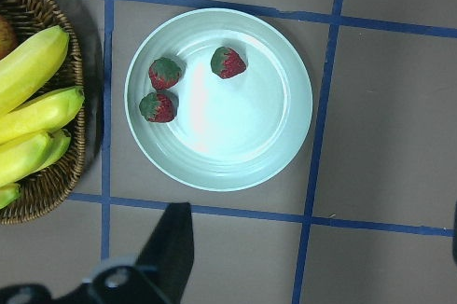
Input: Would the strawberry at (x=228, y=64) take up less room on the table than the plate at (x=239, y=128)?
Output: Yes
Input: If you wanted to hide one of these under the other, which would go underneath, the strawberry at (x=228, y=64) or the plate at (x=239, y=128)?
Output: The strawberry
